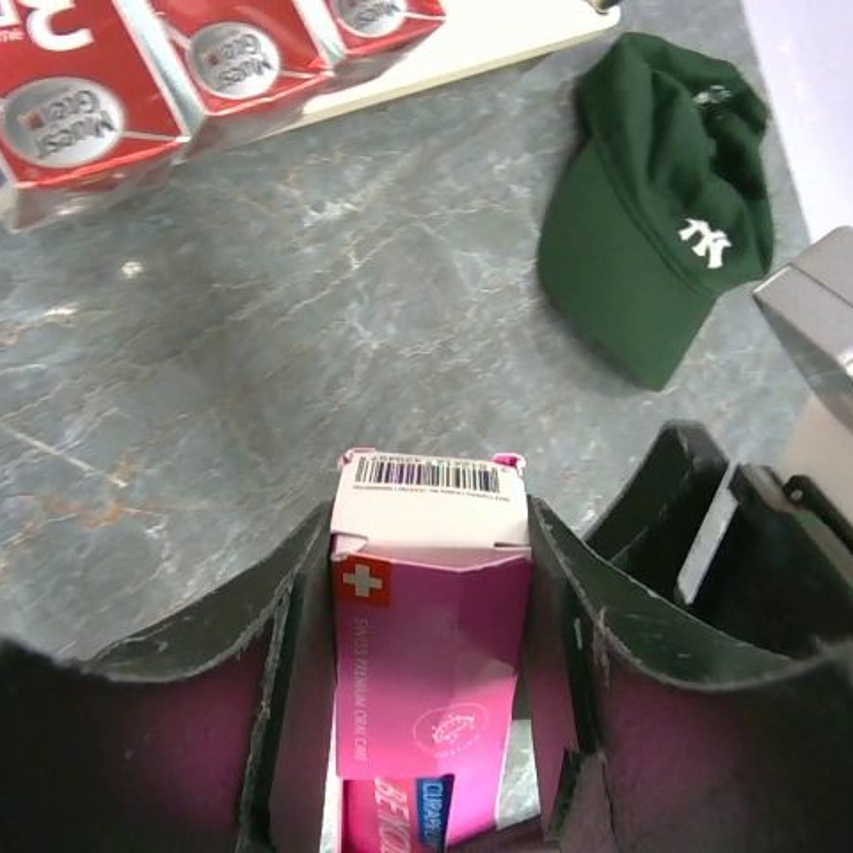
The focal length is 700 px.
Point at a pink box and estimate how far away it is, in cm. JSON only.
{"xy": [429, 532], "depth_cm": 12.5}
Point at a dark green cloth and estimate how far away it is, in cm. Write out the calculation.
Position in the image: (658, 214)
Opposite edges: (558, 188), (771, 242)
Apparent size = sqrt((771 - 558)^2 + (242 - 188)^2) = 220 px
Real size: about 15.0 cm
Depth = focal length * real size / apparent size = 700 * 15.0 / 220 = 47.7 cm
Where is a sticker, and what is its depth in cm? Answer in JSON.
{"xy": [59, 123], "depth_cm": 20.6}
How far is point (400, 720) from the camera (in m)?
0.140
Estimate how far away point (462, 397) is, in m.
0.404
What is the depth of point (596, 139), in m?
0.449
